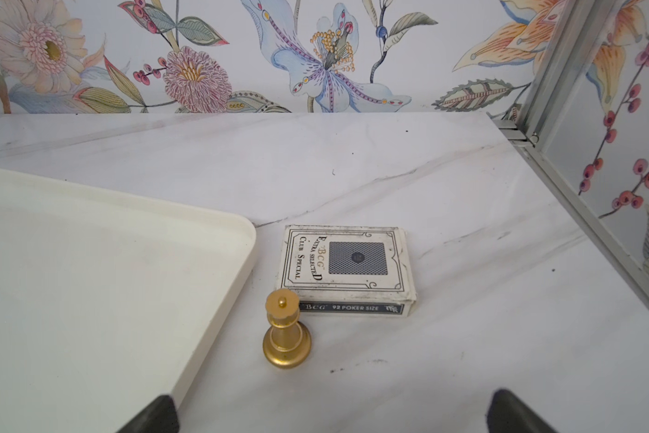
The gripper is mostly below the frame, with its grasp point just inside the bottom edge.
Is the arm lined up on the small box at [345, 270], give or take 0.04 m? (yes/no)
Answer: Yes.
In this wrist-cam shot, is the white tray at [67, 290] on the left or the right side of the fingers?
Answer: Left.
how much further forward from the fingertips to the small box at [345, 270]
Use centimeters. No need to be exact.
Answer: 12 cm.
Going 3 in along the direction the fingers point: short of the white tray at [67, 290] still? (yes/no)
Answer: Yes.
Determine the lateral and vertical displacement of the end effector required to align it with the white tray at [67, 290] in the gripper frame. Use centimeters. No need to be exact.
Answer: Left: 18 cm / down: 3 cm.
